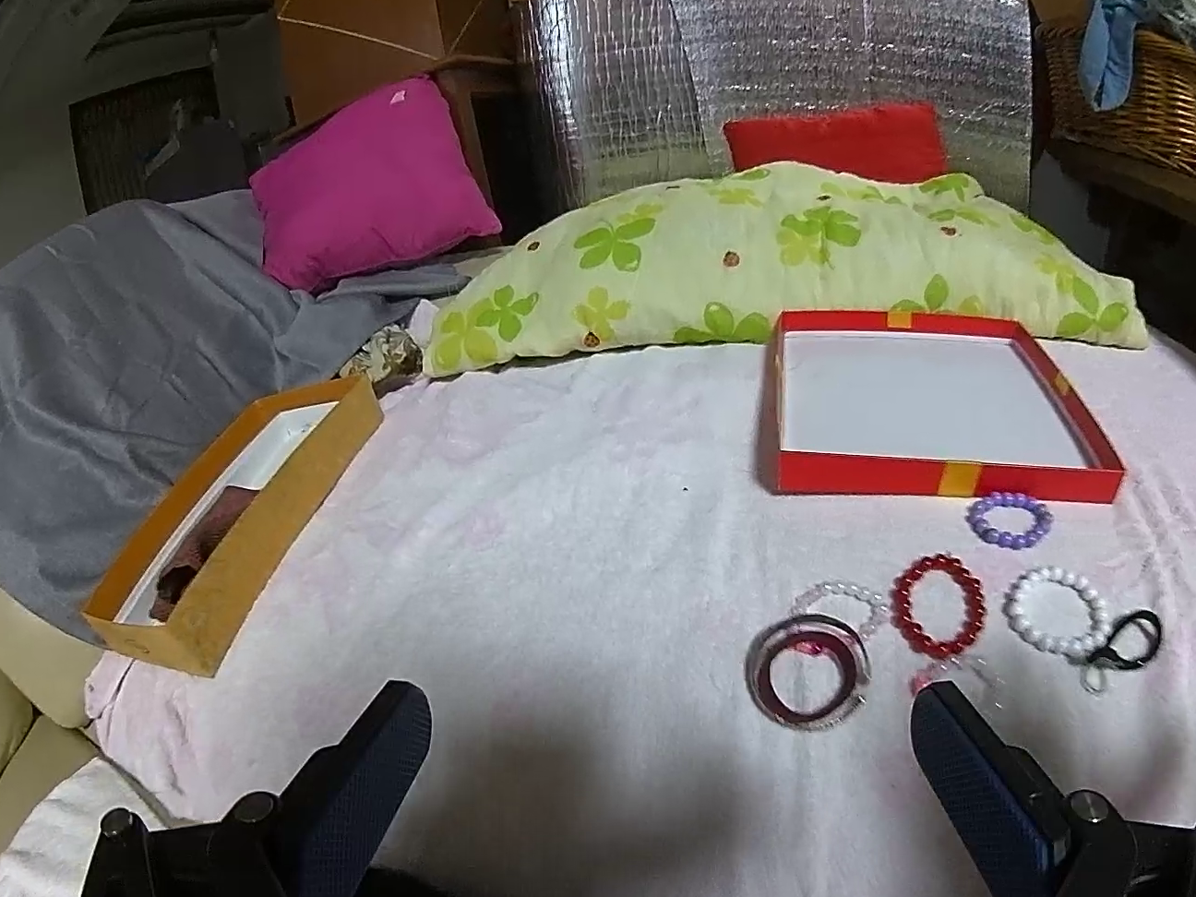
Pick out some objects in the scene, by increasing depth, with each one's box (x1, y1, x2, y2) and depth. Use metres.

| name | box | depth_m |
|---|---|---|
| black hair tie | [1082, 609, 1163, 694] | 0.248 |
| white bead bracelet | [1004, 567, 1110, 661] | 0.248 |
| dark red bangle | [891, 554, 987, 659] | 0.276 |
| white bead bracelet | [791, 580, 891, 640] | 0.299 |
| purple bead bracelet | [967, 492, 1053, 550] | 0.321 |
| red box lid | [772, 311, 1125, 503] | 0.448 |
| orange cardboard box | [83, 377, 382, 676] | 0.543 |
| green floral pillow | [425, 162, 1147, 376] | 0.555 |
| magenta pillow | [250, 77, 501, 292] | 0.682 |
| red pillow | [724, 102, 948, 184] | 0.816 |

